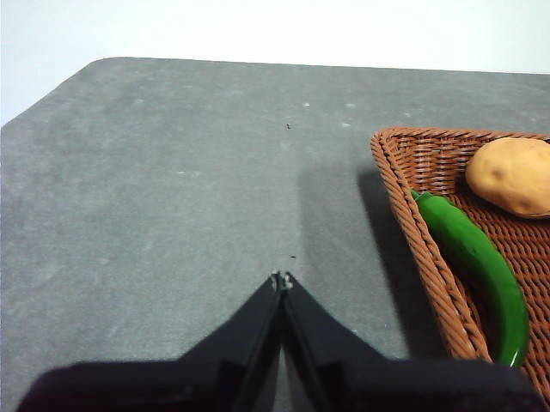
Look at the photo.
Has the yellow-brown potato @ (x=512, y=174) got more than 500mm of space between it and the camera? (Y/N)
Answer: N.
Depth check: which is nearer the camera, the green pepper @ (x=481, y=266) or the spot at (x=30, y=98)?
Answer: The green pepper @ (x=481, y=266).
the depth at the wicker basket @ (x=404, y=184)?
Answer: 281mm.
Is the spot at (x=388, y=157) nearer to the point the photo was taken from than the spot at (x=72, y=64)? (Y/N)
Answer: Y.
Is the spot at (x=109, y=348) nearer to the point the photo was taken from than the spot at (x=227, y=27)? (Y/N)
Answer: Y.
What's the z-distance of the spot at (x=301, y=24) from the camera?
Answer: 689mm.
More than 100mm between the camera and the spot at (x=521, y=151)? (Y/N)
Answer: Y.
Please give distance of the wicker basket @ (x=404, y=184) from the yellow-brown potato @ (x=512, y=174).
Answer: 97mm.
